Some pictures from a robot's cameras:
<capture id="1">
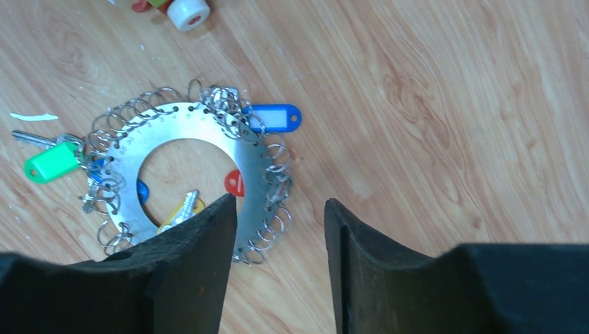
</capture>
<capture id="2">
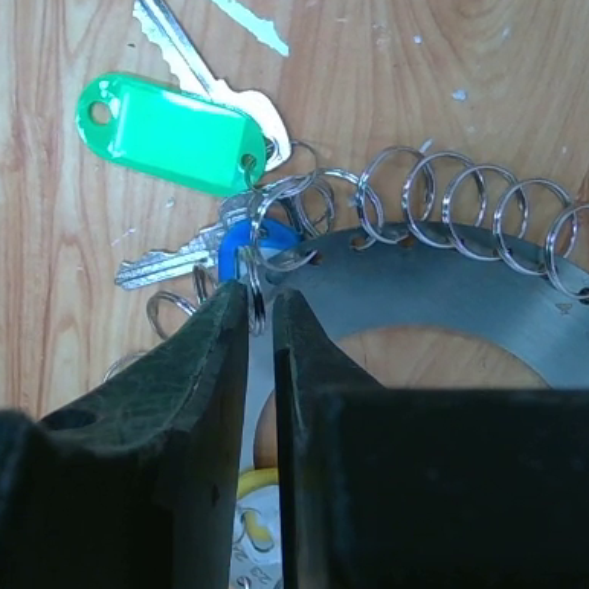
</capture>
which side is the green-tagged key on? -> left
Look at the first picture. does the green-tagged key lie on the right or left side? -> left
